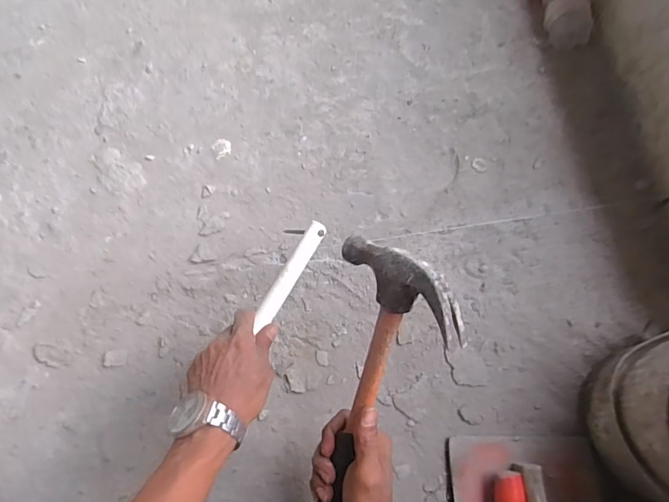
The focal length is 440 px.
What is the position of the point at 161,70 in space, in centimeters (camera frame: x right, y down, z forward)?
(-25.8, -26.9, 64.8)

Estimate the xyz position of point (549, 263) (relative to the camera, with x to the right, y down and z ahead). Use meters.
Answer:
(0.281, 0.017, 0.581)

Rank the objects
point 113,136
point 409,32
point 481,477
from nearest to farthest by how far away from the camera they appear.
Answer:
1. point 481,477
2. point 113,136
3. point 409,32

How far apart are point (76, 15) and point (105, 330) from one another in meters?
0.495

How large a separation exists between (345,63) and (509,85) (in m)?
0.247

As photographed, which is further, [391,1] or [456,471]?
[391,1]

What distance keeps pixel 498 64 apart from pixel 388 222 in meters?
0.309

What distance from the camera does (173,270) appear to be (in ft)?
1.835

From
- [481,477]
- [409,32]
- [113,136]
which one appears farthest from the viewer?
[409,32]

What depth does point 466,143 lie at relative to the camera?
0.649m

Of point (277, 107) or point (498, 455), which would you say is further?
point (277, 107)

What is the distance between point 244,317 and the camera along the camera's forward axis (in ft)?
1.452

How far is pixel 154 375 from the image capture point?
51.9 cm

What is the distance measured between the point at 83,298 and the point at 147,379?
134mm

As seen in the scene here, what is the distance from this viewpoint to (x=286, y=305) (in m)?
0.560

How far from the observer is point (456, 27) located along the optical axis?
698mm

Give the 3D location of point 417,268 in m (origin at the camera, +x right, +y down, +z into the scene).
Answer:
(0.064, 0.014, 0.344)

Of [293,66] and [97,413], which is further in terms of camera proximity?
[293,66]

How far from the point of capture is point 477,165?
0.640 meters

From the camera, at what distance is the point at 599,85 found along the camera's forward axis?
2.186 feet

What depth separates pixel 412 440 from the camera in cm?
51.3

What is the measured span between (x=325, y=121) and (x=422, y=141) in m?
0.143

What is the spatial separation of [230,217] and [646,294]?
21.73 inches
